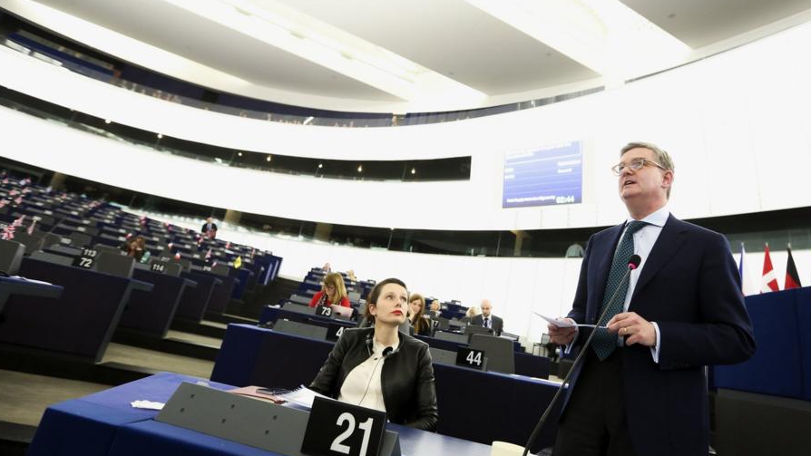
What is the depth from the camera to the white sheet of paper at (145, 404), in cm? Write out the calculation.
Edge pixels: (130, 403), (164, 407)
True size parallel to the image plane ≈ 7.3 cm
Size in the image = √((164 − 130)² + (407 − 403)²) = 34 px
Focal length ≈ 410 px
Distance from the camera = focal length × true size ÷ size in the image = 410 × 7.3 ÷ 34 = 88.0 cm
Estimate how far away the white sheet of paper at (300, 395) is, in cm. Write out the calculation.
Edge pixels: (280, 397), (326, 397)
True size parallel to the image plane ≈ 12.0 cm
Size in the image = 326 − 280 = 46 px
Distance from the camera = focal length × true size ÷ size in the image = 410 × 12.0 ÷ 46 = 107.0 cm
